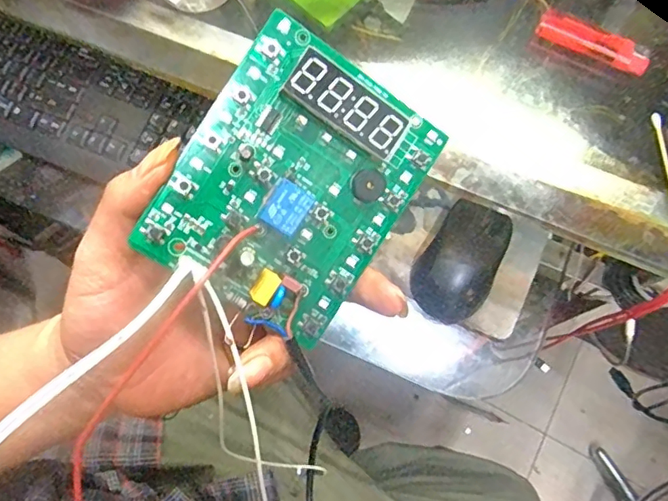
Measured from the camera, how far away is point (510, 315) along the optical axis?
1.529 feet

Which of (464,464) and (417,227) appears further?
(464,464)

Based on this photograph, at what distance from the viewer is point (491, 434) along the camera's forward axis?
116.4cm

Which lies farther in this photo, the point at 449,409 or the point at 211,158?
the point at 449,409

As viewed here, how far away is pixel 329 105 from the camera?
0.699 ft

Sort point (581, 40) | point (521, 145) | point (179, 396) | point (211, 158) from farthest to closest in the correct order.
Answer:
point (521, 145), point (581, 40), point (179, 396), point (211, 158)

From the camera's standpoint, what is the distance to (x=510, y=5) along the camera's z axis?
50.8cm

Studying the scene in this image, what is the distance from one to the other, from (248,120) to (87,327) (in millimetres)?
116

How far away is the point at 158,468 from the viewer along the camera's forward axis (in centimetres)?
45.6

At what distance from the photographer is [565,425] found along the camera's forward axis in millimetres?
1180

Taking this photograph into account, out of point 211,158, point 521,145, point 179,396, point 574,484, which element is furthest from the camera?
point 574,484

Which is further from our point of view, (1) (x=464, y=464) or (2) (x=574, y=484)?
(2) (x=574, y=484)

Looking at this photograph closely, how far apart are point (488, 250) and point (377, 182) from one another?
9.77 inches

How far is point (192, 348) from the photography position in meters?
0.268

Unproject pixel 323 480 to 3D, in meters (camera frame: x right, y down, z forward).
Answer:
(-0.011, 0.230, 0.539)

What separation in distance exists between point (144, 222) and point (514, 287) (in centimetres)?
35.5

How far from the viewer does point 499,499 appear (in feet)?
1.869

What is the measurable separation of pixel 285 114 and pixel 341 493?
42.7 cm

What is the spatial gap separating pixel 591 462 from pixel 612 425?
9.3 centimetres

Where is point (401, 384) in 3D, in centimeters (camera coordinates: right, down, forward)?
(14.2, 28.1, 113.7)

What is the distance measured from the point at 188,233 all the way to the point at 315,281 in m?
0.058

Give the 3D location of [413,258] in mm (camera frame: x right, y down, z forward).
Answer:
(71, 7, 480)

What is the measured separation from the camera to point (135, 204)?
0.703 feet
